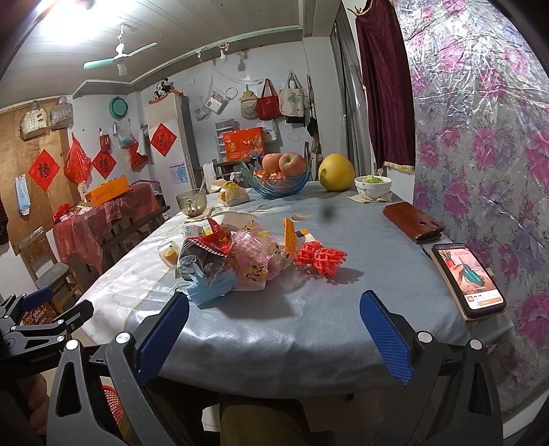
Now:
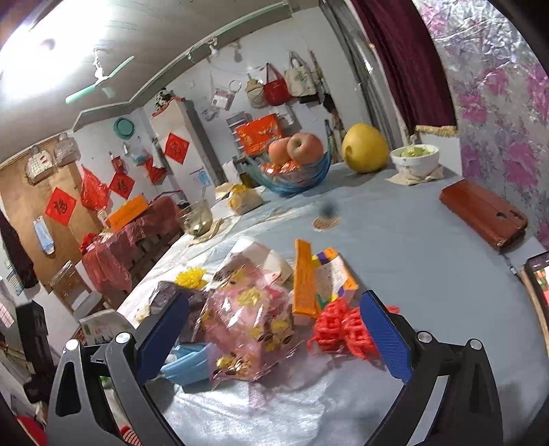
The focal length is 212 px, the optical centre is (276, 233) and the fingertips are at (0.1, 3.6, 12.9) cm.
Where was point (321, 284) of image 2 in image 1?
[298, 245]
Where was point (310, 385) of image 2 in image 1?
[296, 288]
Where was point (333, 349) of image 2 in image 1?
[307, 270]
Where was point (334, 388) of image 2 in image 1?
[309, 292]
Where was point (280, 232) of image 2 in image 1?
[266, 219]
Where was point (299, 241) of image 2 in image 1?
[287, 219]
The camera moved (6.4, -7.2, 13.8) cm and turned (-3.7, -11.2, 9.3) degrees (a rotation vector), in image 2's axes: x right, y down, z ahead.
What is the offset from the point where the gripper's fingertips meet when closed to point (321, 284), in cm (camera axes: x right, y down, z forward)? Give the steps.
Match in image 1: (298, 245)
Lens distortion: small
With the camera's turn undone = (298, 245) rotated by (3.7, 11.2, -9.3) degrees = (342, 224)
Parallax in y = 224 - 284 = -60 px
Pixels from centre = 224 - 233 = -9 px
Depth = (focal length · move down - pixels from centre · move ahead) / parallax = (212 · (-7.2) - (-9) · 13.8) / (-60) = (-1526.4 - (-124.2)) / (-60) = -1402.2 / (-60) = 23.4 cm
Right of the camera ≈ 5.2 cm
Down from the camera ≈ 5.9 cm
From the fingertips = (right, down, depth) - fingertips = (5.2, 5.9, 23.4) - (0.1, 3.6, 12.9) = (5.1, 2.3, 10.5) cm
If I closed now, would that point be between the fingertips? no
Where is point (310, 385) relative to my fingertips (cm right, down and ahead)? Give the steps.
Match in image 1: (296, 288)
Lens distortion: too large to triangulate
Depth ≈ 14.0 cm
Right of the camera ≈ 2.8 cm
Down from the camera ≈ 12.5 cm
From the fingertips = (right, down, depth) - fingertips = (2.8, 12.5, 14.0) - (0.1, 3.6, 12.9) = (2.7, 8.9, 1.1) cm
If I closed now, would that point be between the fingertips? no
